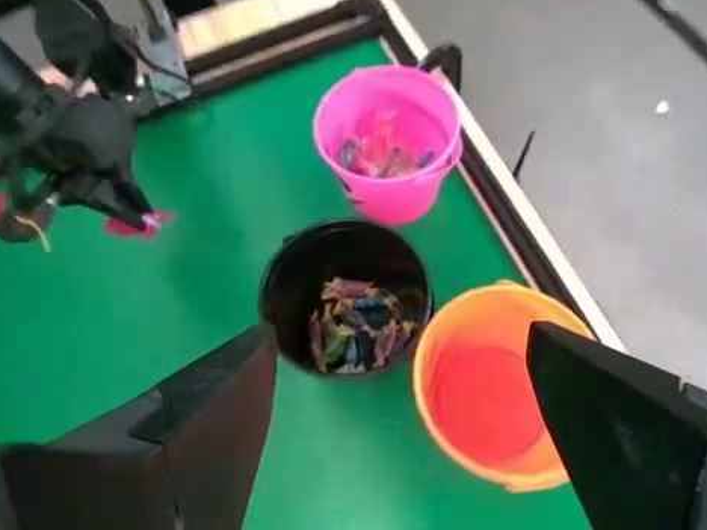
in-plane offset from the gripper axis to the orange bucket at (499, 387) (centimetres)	12.1 right / 22.9 down
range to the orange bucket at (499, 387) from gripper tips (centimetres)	40.2
